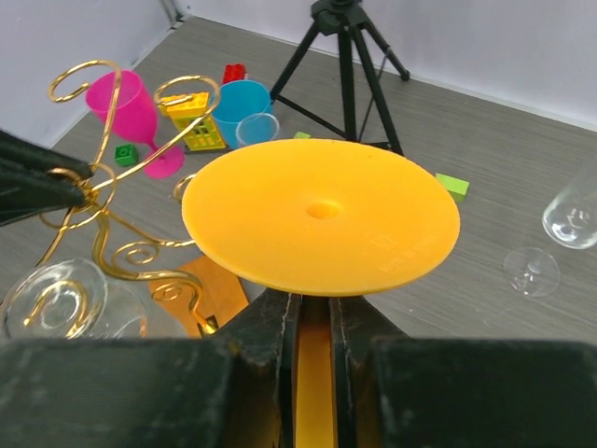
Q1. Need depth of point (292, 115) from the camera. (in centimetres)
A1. 74.3 cm.

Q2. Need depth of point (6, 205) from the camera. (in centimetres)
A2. 26.6 cm.

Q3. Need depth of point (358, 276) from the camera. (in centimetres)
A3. 9.0 cm.

